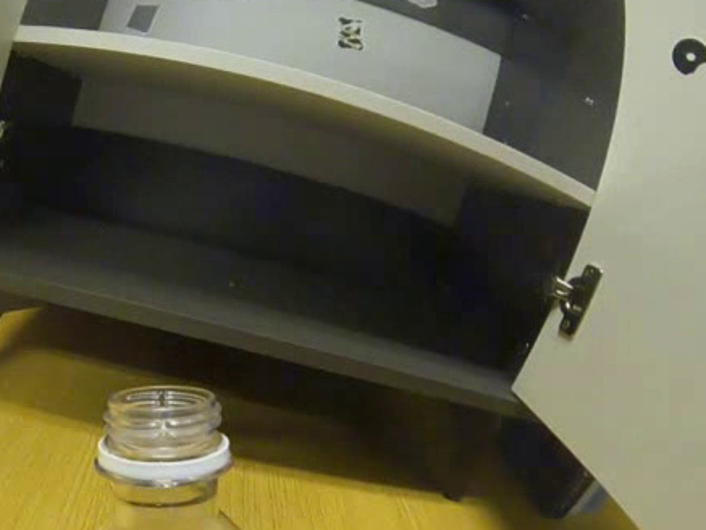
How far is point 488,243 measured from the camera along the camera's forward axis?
1.784ft

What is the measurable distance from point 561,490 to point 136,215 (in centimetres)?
54.7

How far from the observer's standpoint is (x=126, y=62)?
1.090 feet

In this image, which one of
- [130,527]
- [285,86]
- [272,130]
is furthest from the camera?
[272,130]

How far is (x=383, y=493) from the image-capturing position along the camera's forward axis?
0.37 meters

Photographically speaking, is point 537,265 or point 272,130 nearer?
point 537,265

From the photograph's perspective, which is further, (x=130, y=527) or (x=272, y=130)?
(x=272, y=130)

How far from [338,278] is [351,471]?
0.23 meters

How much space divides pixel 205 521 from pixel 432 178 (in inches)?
22.53

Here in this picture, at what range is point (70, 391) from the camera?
334 millimetres

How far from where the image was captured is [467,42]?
2.059 feet

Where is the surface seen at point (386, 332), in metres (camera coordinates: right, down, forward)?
(0.028, 0.059, 0.412)

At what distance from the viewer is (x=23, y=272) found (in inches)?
10.73

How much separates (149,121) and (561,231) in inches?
17.28

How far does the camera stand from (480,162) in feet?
1.36

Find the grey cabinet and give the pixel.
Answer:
[275, 92]

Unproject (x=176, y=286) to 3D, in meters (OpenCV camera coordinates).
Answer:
(-0.123, 0.016, 0.348)

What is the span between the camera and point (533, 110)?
0.54m
